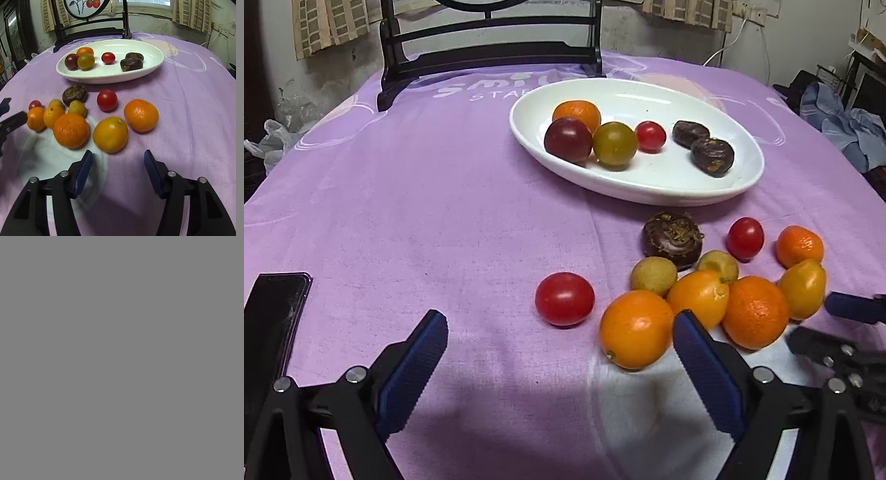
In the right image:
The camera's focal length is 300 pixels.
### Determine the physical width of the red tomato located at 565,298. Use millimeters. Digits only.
30

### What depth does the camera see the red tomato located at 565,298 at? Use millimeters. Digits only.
143

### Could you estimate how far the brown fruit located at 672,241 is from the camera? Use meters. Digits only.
0.172

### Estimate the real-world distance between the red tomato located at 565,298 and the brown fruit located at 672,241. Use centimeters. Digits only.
7.8

